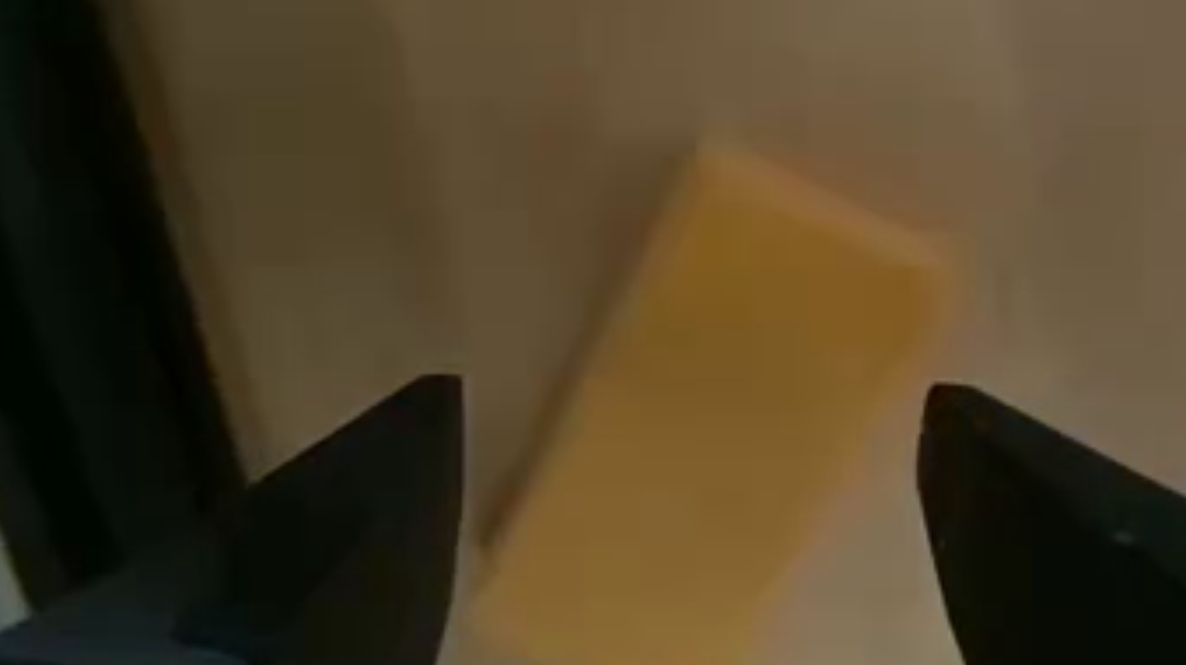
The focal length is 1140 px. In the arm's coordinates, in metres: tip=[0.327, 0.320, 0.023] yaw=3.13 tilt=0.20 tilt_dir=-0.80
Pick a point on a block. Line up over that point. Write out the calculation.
Block: at (767, 334)
Going straight down, the gripper lands at: (710, 365)
Gap right in the image: about 0.006 m
Gap up in the image: about 0.004 m
Image right, in the arm's axes = (cos(yaw), sin(yaw)) = (cos(3.13), sin(3.13)) = (-1.000, 0.012)
Image up, in the arm's axes = (-sin(yaw), cos(yaw)) = (-0.012, -1.000)
Move = gap right * image right + gap up * image up = 0.006 * (-1.000, 0.012) + 0.004 * (-0.012, -1.000) = (-0.006, -0.004) m
New position = tip + move = (0.327, 0.320) + (-0.006, -0.004) = (0.321, 0.316) m
Distance to move = sqrt((-0.006)^2 + (-0.004)^2) = 0.007 m
Lined up before moving (within 0.02 m)? 0.007 < 0.02, so yes
